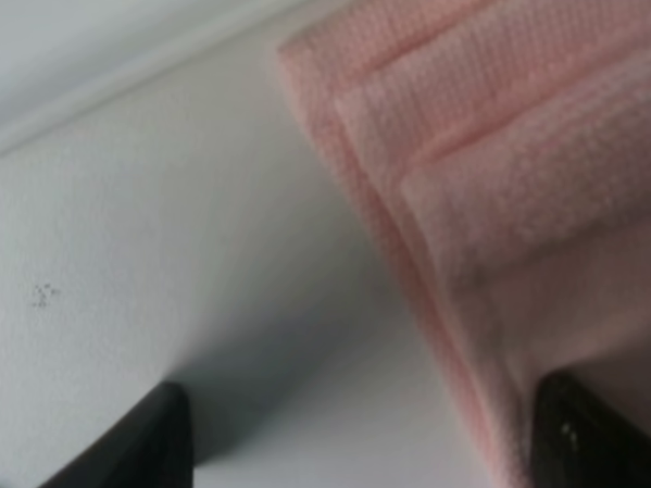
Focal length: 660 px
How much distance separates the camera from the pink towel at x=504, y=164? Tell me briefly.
The estimated depth of the pink towel at x=504, y=164 from the camera is 3.9 inches.
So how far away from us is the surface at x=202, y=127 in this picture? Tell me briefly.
The estimated depth of the surface at x=202, y=127 from the camera is 3.9 inches.
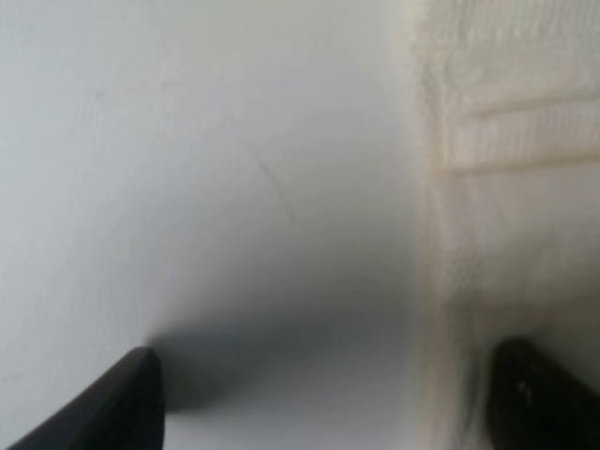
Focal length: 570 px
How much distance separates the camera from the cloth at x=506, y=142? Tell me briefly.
The estimated depth of the cloth at x=506, y=142 from the camera is 4.1 inches.
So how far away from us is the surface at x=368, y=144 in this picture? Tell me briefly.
The estimated depth of the surface at x=368, y=144 from the camera is 4.0 inches.
